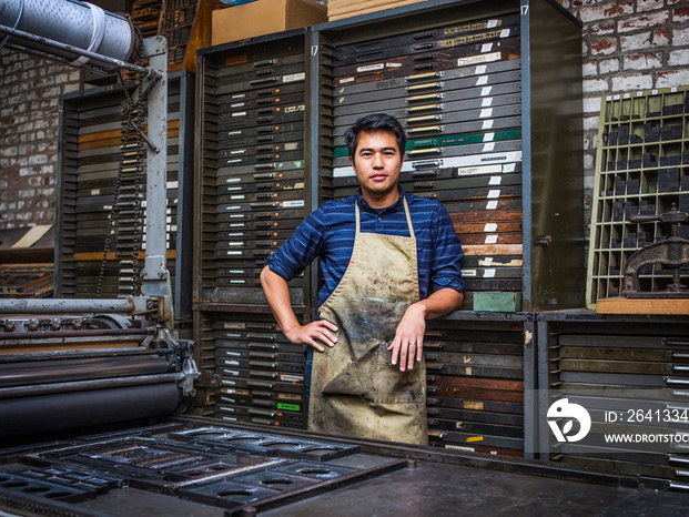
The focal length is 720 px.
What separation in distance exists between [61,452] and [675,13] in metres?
3.20

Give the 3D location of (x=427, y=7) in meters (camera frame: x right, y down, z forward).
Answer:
(0.37, -1.12, 3.23)

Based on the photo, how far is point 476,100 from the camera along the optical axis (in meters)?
3.18

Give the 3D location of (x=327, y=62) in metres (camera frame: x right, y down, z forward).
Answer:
(-0.08, -0.98, 3.61)

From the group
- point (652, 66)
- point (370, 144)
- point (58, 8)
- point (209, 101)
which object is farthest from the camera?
point (209, 101)

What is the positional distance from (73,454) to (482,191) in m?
2.04

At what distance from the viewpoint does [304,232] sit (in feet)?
9.61

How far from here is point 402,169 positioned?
336cm

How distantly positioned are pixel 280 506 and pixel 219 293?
2791 mm

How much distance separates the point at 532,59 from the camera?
3.02 m

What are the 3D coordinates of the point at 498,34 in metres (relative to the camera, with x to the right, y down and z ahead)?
(0.67, -0.97, 3.13)

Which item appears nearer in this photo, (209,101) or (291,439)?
(291,439)

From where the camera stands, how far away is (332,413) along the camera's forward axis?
2.71 meters

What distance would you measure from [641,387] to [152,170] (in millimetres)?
2011

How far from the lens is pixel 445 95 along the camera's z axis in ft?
10.7

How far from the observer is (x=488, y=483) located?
4.81ft

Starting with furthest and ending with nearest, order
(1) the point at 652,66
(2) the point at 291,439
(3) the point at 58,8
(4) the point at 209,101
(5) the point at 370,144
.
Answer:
(4) the point at 209,101
(1) the point at 652,66
(5) the point at 370,144
(3) the point at 58,8
(2) the point at 291,439

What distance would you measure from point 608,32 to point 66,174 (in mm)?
3361

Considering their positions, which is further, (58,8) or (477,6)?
(477,6)

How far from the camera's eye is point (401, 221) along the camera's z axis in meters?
2.84

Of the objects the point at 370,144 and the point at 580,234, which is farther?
the point at 580,234

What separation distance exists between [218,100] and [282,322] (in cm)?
175

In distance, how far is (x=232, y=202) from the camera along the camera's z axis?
3.96 m
